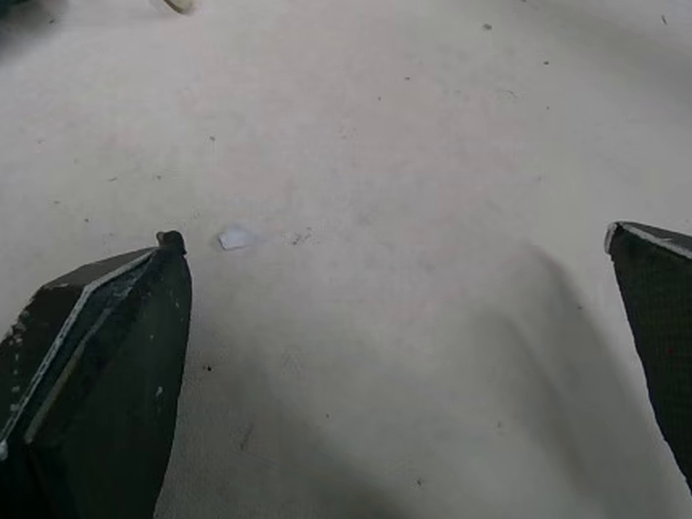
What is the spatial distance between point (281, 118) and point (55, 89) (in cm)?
5.0

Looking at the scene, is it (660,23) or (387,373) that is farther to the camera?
(660,23)

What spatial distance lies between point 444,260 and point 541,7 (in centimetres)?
9.7

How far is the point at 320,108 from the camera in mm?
141

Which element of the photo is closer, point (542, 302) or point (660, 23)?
point (542, 302)

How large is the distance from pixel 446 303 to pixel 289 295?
0.028 metres

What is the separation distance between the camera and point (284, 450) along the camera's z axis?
3.89 inches

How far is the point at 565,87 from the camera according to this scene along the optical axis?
155mm

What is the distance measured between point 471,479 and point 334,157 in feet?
0.224

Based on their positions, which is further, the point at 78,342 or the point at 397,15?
the point at 397,15

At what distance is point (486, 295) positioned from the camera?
118 millimetres

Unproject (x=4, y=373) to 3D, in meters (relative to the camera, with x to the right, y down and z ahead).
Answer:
(-0.034, 0.011, 0.063)

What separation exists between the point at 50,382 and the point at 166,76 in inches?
3.78

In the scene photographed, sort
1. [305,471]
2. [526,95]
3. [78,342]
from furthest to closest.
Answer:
[526,95] → [305,471] → [78,342]

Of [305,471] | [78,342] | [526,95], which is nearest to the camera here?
[78,342]

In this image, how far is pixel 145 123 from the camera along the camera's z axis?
0.434 ft

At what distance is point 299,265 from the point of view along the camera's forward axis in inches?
4.63

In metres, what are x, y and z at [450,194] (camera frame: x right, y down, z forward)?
(0.022, -0.014, 0.132)

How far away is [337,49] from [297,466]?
10.1 centimetres

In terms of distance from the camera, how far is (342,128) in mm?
139

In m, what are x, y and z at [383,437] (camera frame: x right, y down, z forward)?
(0.006, 0.028, 0.102)

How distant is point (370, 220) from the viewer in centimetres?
12.5

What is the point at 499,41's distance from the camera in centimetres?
16.4
